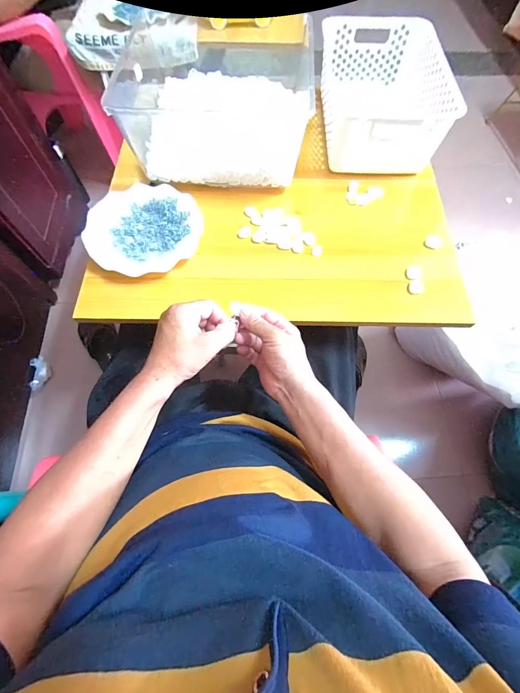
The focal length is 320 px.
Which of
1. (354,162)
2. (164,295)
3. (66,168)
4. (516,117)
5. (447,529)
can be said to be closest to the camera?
(447,529)

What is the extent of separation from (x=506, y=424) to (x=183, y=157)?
937 millimetres

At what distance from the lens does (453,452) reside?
913 millimetres

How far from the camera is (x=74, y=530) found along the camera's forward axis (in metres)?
0.300

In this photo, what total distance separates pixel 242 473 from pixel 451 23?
236.7 cm

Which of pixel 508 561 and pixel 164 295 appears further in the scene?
pixel 508 561

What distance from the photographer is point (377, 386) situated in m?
1.059

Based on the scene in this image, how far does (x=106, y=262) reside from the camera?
1.607 ft

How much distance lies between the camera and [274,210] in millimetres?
557

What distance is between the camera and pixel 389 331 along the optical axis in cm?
100.1

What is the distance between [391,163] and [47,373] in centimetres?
102.9

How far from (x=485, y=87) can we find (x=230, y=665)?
2.078 m

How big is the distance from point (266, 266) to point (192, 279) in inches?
4.94

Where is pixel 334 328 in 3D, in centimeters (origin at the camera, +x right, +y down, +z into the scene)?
(12.7, -3.0, 54.3)

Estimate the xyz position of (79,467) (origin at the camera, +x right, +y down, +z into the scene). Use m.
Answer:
(-0.173, 0.116, 0.307)

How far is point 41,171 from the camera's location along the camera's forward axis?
3.015 feet

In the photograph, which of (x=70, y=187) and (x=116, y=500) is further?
(x=70, y=187)

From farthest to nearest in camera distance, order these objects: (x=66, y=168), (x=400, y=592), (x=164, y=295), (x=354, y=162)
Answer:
(x=66, y=168) → (x=354, y=162) → (x=164, y=295) → (x=400, y=592)

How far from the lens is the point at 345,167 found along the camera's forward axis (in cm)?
57.3

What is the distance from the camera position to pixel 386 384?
3.424ft

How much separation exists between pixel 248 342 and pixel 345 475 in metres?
0.197

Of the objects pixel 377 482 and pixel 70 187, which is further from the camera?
pixel 70 187

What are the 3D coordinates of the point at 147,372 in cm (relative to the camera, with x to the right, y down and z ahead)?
(-12.3, 2.8, 34.9)
